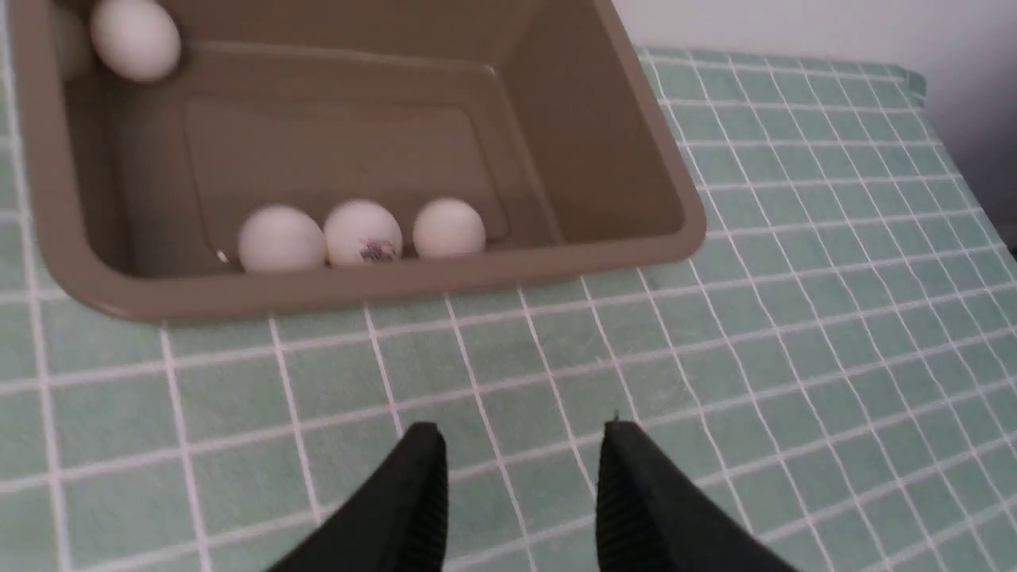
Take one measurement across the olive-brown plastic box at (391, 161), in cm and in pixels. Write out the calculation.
True size ≈ 29.5 cm
Edges: (28, 161), (682, 161)
Apparent size = 682 - 28 = 654 px
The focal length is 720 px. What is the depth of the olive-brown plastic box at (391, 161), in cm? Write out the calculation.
Distance = focal length × true size / apparent size = 720 × 29.5 / 654 = 32.5 cm
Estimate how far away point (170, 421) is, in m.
0.31
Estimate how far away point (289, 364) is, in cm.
34.6
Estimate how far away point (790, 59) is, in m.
0.71
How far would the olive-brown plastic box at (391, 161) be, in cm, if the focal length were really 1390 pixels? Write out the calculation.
Distance = focal length × true size / apparent size = 1390 × 29.5 / 654 = 62.7 cm
